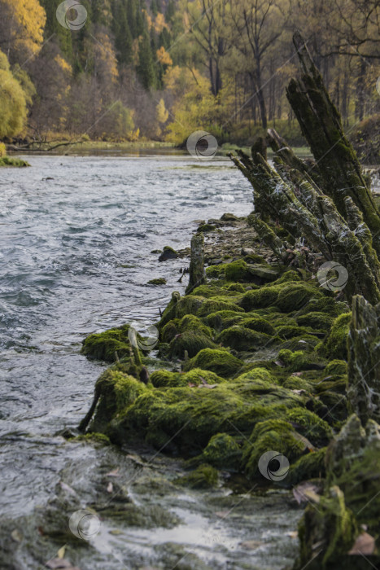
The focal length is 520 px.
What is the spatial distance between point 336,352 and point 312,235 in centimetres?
142

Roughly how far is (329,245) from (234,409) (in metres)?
2.16

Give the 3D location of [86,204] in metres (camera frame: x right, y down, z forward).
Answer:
(-3.77, -2.92, 18.98)

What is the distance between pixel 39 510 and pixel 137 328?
373 centimetres

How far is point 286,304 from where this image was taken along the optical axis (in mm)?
6547

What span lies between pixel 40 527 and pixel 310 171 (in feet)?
24.5

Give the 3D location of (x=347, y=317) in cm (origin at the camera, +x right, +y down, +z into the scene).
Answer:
(148, 30, 491)

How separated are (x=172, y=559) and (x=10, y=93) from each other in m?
38.6

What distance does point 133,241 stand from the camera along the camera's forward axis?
1334 cm

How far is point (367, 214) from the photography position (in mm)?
6090

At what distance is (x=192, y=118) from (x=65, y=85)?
1899 centimetres

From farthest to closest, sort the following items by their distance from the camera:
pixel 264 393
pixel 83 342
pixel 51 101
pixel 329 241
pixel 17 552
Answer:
pixel 51 101 → pixel 83 342 → pixel 329 241 → pixel 264 393 → pixel 17 552

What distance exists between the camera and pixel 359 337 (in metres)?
3.11

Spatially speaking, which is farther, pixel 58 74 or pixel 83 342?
pixel 58 74

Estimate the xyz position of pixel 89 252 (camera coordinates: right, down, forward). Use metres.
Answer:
(-2.26, -0.73, 11.78)

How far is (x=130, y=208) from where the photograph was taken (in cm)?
1872

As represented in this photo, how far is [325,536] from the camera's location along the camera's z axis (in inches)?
80.7

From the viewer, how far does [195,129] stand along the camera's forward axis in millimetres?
57062

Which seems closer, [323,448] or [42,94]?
[323,448]

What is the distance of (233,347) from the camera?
5.57 m

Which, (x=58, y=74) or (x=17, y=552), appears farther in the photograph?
(x=58, y=74)

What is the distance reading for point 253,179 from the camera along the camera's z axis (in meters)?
10.5

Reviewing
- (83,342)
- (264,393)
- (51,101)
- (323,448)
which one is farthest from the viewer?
(51,101)
